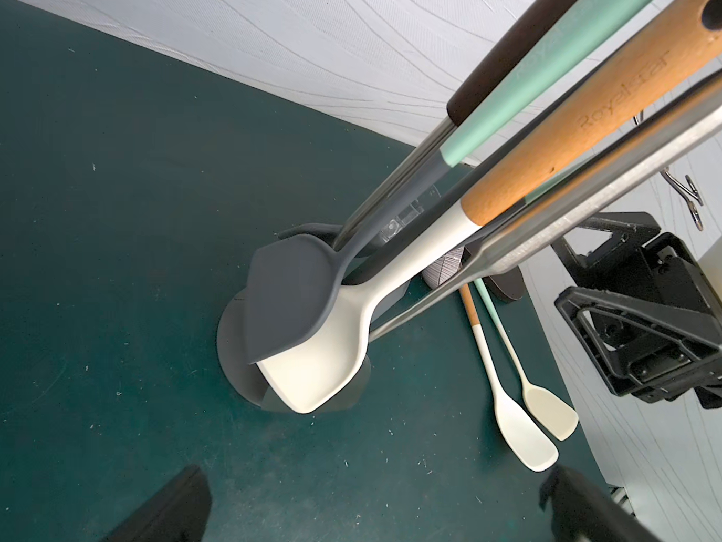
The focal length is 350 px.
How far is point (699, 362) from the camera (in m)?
0.198
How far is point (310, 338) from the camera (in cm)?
24.9
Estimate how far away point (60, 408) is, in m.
0.270
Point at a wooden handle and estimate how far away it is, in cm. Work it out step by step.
Position in the image: (673, 47)
Edges: (611, 57), (646, 106)
Span in pixels = √((646 - 611)² + (106 - 57)²) = 60 px
Actual span ≈ 2.0 cm
Depth = focal length · actual span / span in pixels = 350 · 2.0 / 60 = 11.7 cm
